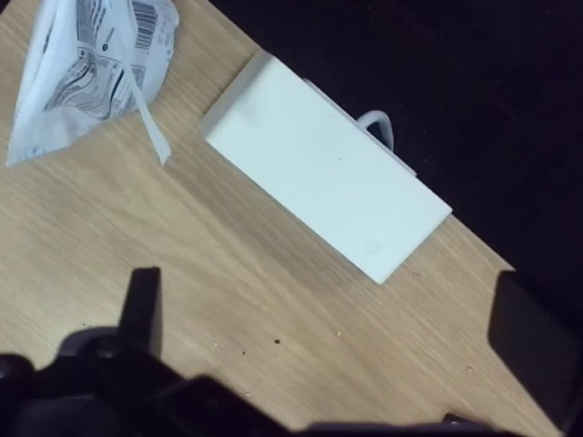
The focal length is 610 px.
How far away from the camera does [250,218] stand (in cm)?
49.6

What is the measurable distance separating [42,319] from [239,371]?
0.576ft

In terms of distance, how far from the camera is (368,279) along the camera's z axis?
51.6cm

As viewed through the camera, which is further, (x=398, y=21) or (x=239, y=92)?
(x=398, y=21)

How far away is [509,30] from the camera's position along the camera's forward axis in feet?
4.001

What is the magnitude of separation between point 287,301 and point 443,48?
85.5 centimetres

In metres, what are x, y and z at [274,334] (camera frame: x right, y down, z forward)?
(-0.016, 0.099, 0.521)

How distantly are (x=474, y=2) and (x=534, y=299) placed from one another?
1.173 m

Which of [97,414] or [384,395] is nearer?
[97,414]

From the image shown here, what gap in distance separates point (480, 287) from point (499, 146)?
0.811 metres

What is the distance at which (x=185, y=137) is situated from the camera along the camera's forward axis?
1.562 ft

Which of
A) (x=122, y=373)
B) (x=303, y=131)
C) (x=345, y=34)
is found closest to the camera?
(x=122, y=373)

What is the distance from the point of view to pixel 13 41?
0.449 m

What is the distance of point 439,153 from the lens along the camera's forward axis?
4.141ft

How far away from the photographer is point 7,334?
502 millimetres

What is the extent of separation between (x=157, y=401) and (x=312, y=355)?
1.472 ft

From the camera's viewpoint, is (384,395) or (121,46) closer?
(121,46)

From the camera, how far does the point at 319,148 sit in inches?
16.71

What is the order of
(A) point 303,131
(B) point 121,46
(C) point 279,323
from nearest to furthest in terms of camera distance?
(B) point 121,46, (A) point 303,131, (C) point 279,323

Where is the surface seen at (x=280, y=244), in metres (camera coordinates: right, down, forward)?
(-0.010, 0.021, 0.503)

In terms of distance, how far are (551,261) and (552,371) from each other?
1.297 m

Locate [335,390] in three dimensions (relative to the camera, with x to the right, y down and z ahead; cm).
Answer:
(3.7, 15.0, 53.8)

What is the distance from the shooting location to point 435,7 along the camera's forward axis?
3.919 ft
